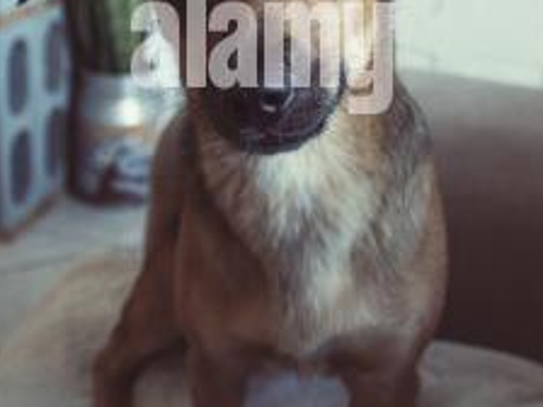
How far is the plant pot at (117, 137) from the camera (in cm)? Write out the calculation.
Opposite edges: (123, 74), (123, 203)
True size ≈ 31.5 cm
Size in pixels = 203 − 74 = 129 px
Focal length ≈ 900 px
Depth = focal length × true size / size in pixels = 900 × 31.5 / 129 = 219.8 cm
